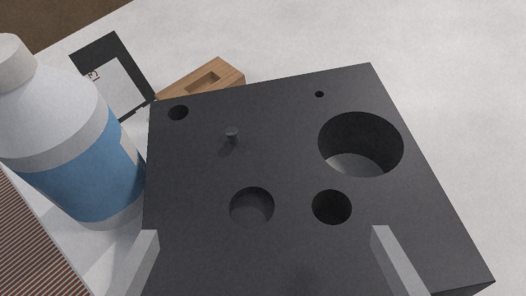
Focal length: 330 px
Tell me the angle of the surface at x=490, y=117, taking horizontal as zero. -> 0 degrees
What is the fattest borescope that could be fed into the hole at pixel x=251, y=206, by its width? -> 0.03 m
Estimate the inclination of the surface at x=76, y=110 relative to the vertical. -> 36 degrees
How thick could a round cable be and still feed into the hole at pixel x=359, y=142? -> 0.05 m
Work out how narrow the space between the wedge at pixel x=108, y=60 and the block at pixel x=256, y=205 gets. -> 0.05 m
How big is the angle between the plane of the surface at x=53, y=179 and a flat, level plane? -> 90 degrees
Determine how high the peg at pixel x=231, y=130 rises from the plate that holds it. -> 0.01 m
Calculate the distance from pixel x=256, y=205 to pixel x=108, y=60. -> 0.19 m
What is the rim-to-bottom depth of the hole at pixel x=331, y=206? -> 0.03 m
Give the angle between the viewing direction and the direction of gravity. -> 37 degrees
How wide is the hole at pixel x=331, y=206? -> 0.02 m
